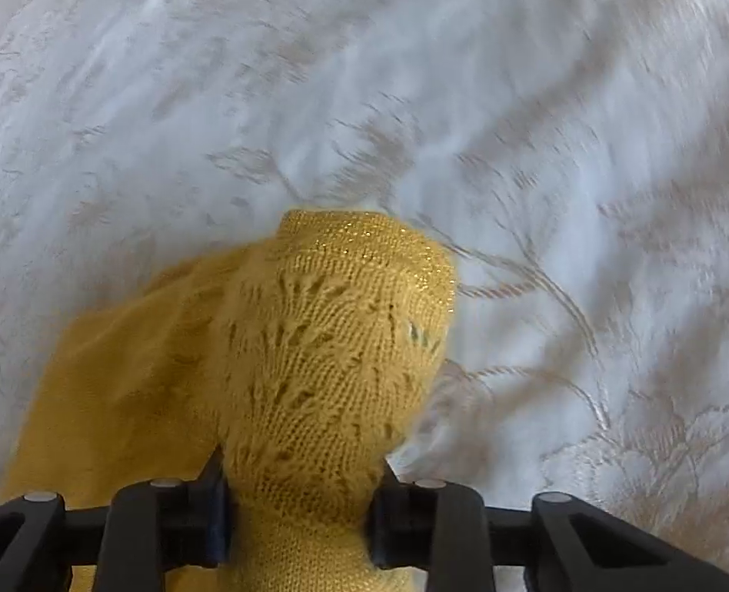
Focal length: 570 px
**In terms of distance from the camera, by what margin does the bedspread located at (x=596, y=147) exceed the yellow knit garment located at (x=327, y=361)?**
45 mm.

**What's the range from the camera to the point at (x=397, y=184)?**
196 mm.

**how far is it the yellow knit garment located at (x=327, y=361) to the point at (x=67, y=323)**
236 mm.

**The bedspread located at (x=596, y=147) is how far from the point at (x=336, y=68)?**
124 mm.

**does the camera sit more than 200 mm from the point at (x=67, y=323)**
Yes.

**Which one is more in the foreground, the point at (x=721, y=545) or the point at (x=336, y=68)?**
The point at (x=721, y=545).

